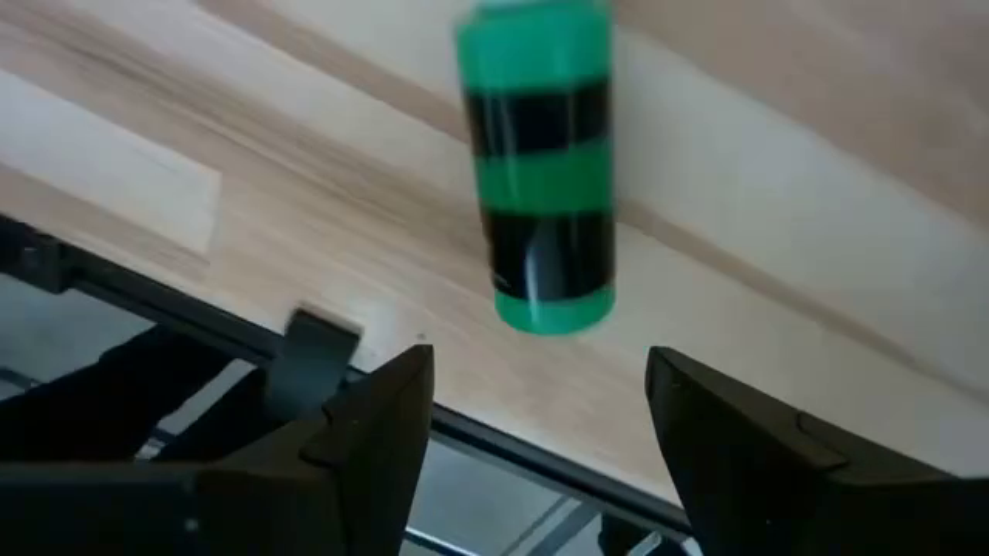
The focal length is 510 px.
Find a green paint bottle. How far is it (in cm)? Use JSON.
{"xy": [533, 44], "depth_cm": 9.8}
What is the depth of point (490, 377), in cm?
18.8
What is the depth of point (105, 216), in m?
0.169
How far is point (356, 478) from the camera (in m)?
0.064
